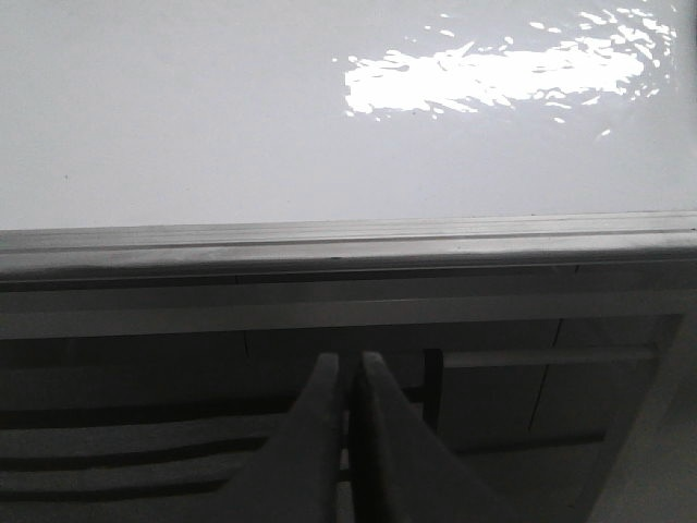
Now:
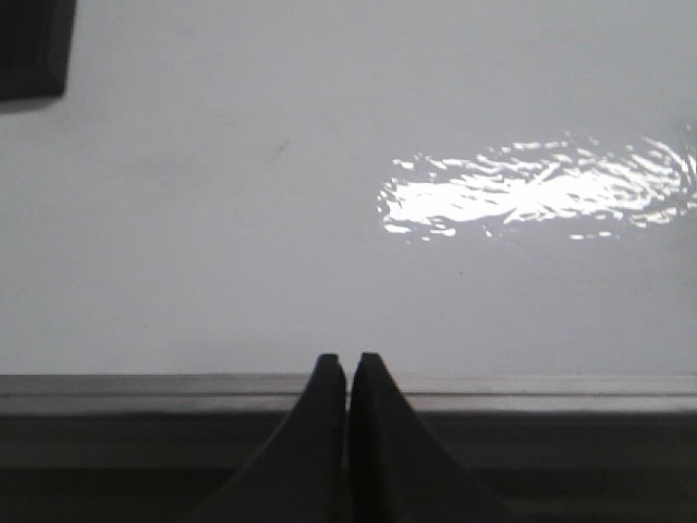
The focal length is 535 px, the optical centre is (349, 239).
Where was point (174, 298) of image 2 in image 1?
[95, 144]
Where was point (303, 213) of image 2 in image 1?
[238, 46]
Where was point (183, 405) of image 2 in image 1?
[114, 258]
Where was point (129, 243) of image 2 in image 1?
[35, 83]
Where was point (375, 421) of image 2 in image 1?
on the gripper
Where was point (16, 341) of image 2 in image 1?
out of view
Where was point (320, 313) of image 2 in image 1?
[262, 159]
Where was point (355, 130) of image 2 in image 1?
out of view
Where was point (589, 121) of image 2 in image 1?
out of view
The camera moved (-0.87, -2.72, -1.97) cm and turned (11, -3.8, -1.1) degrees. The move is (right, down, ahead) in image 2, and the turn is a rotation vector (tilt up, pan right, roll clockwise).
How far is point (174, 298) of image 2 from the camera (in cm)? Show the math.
In image 1: (95, 144)
Lens distortion: small
Corrected for the turn = (95, 144) rotated by (-11, 3.8, 1.1) degrees = (142, 245)
Shift in y = 245 - 298 = -53 px
Pixels from centre = 245 - 239 = 6 px
Depth = (focal length * move down - pixels from centre * move ahead) / shift = (535 * (-2.72) - 6 * (-1.97)) / (-53) = (-1455.2 - (-11.82)) / (-53) = -1443.38 / (-53) = 27.2 cm
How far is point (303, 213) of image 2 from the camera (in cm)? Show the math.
In image 1: (238, 46)
Lens distortion: small
Corrected for the turn = (238, 46) rotated by (-11, 3.8, 1.1) degrees = (282, 156)
Shift in y = 156 - 213 = -57 px
Pixels from centre = 156 - 239 = -83 px
Depth = (focal length * move down - pixels from centre * move ahead) / shift = (535 * (-2.72) - (-83) * (-1.97)) / (-57) = (-1455.2 - 163.51) / (-57) = -1618.71 / (-57) = 28.4 cm
